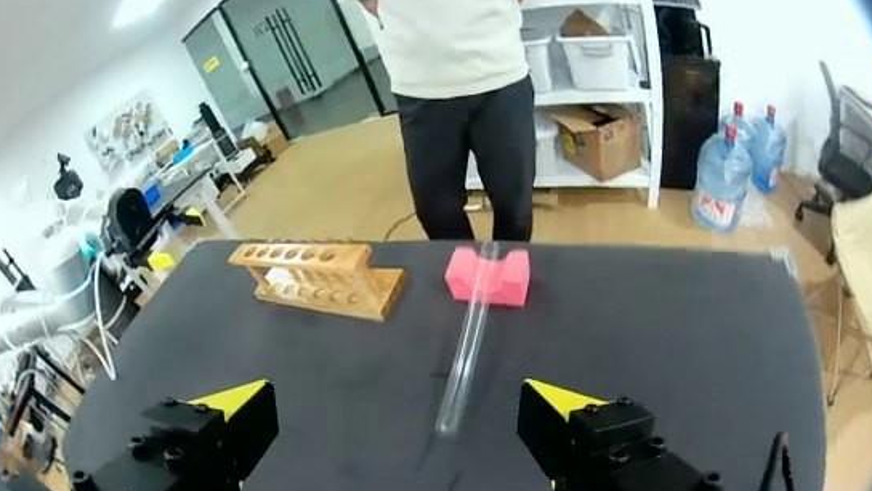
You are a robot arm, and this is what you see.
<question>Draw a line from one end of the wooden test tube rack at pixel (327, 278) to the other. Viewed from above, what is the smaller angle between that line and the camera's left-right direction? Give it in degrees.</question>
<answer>17</answer>
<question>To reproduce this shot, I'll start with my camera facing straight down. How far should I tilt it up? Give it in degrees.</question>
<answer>51</answer>
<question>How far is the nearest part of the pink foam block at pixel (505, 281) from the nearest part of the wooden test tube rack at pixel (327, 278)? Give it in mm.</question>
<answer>67</answer>
